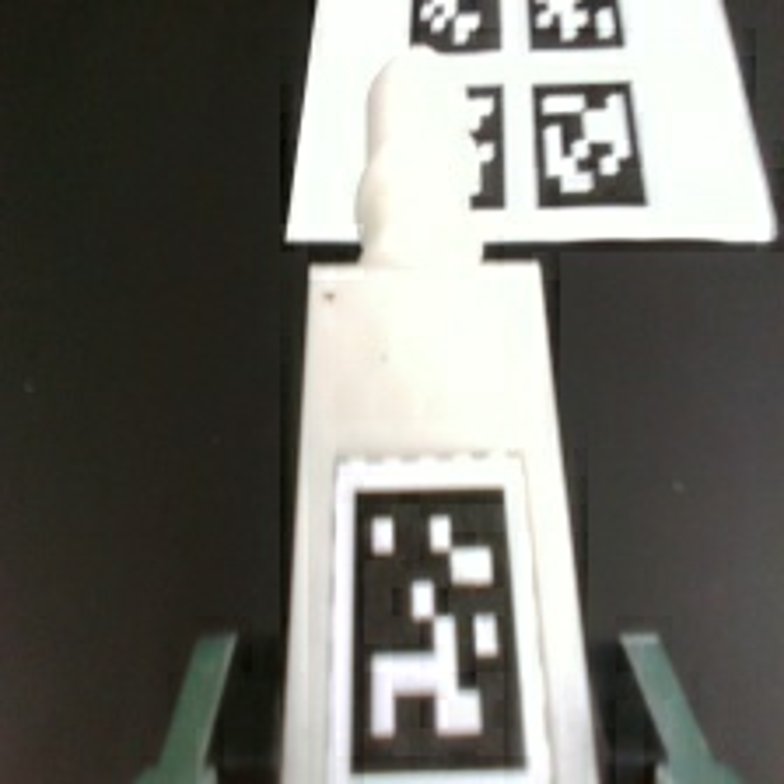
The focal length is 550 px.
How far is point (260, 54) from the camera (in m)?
0.301
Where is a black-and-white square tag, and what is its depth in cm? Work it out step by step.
Position in the image: (586, 134)
Edges: (536, 147), (633, 143)
Span in the image = sqrt((633 - 536)**2 + (147 - 143)**2) = 97 px
Real span ~ 4.5 cm
Distance from the camera = focal length * real span / span in the image = 550 * 4.5 / 97 = 25.5 cm
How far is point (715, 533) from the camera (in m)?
0.195
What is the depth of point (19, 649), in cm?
19.8
